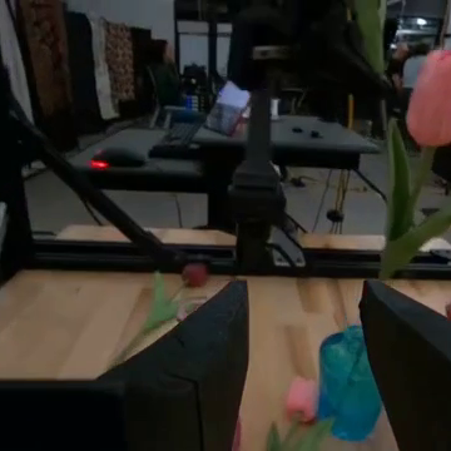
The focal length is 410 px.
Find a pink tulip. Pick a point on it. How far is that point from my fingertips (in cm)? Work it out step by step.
Where the fingertips would meet: at (310, 296), depth ≈ 10.9 cm
Pink tulip: at (440, 95), depth ≈ 19.3 cm
Ahead = object depth - fingertip depth = 19.3 - 10.9 = 8.4 cm
Right of the fingertips ≈ 7.1 cm
Down from the fingertips ≈ -8.2 cm
Straight-line distance = sqrt(ahead^2 + right^2 + down^2) = sqrt(8.4^2 + 7.1^2 + (-8.2)^2) = 13.7 cm
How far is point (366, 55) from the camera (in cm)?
35.4
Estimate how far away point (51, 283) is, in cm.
58.7
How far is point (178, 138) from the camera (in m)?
1.17
